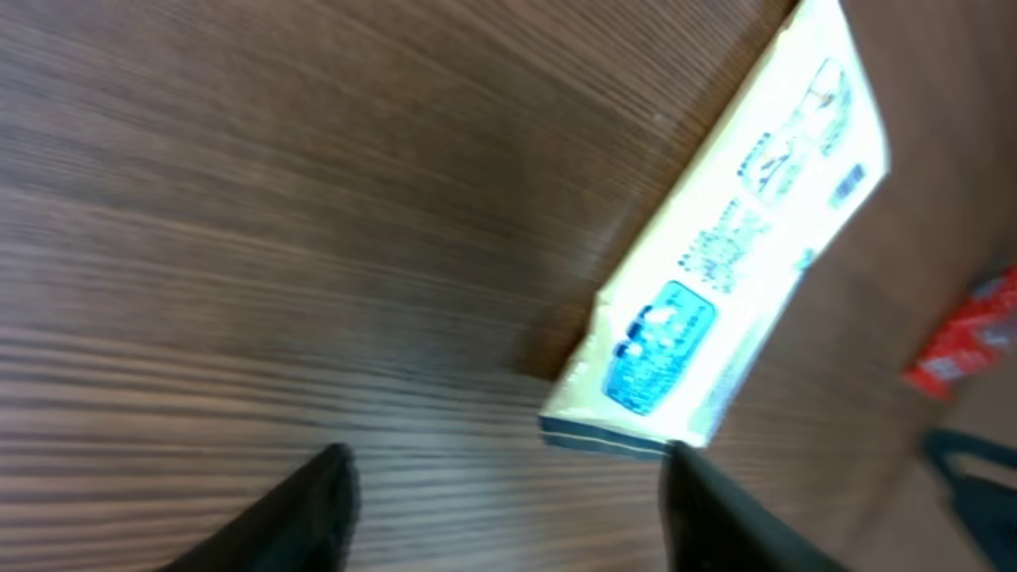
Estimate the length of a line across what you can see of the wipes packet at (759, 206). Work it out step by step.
Physical size ≈ 21.6 cm
Opposite edges: (597, 451), (857, 59)
Size in pixels = √((857 − 597)² + (451 − 59)²) = 470 px
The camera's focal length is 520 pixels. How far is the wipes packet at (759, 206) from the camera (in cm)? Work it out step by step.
Distance = focal length × physical size ÷ size in pixels = 520 × 21.6 ÷ 470 = 23.9 cm
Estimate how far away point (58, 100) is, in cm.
11.3
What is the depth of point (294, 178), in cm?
14.5
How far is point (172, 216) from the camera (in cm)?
13.3
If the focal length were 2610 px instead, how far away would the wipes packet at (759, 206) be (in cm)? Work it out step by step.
Distance = focal length × physical size ÷ size in pixels = 2610 × 21.6 ÷ 470 = 119.9 cm
